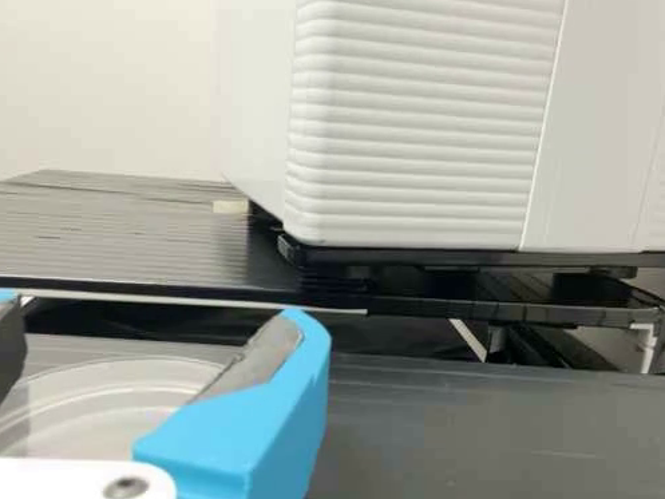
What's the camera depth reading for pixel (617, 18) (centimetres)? 30.3
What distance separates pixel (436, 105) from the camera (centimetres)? 29.5
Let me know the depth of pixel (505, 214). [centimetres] 32.5
